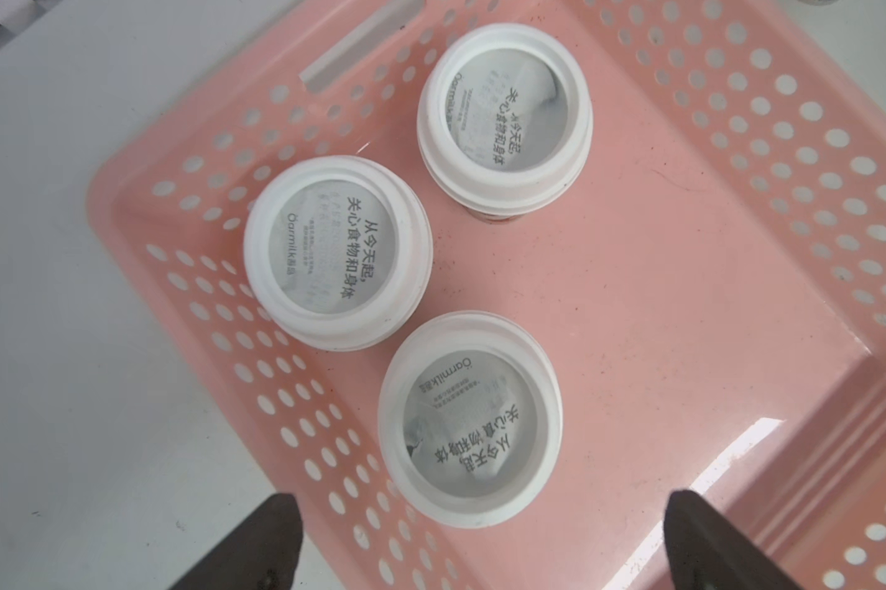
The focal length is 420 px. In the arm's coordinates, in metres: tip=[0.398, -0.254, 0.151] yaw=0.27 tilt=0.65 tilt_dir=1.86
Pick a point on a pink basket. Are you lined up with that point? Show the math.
Pink basket: pixel (765, 125)
Going straight down, the gripper lands at: (460, 438)
Gap right in the picture ~ 0.149 m
Gap up in the picture ~ 0.132 m
Picture right, in the arm's axes = (cos(yaw), sin(yaw)) = (cos(0.27), sin(0.27)) = (0.964, 0.267)
Picture up, in the arm's axes = (-sin(yaw), cos(yaw)) = (-0.267, 0.964)
Move = gap right * picture right + gap up * picture up = 0.149 * (0.964, 0.267) + 0.132 * (-0.267, 0.964) = (0.108, 0.167) m
New position = tip + move = (0.398, -0.254) + (0.108, 0.167) = (0.506, -0.087) m
Length of the move = sqrt(0.108**2 + 0.167**2) = 0.199 m
Lined up (within 0.02 m)? 0.199 >= 0.02, so no
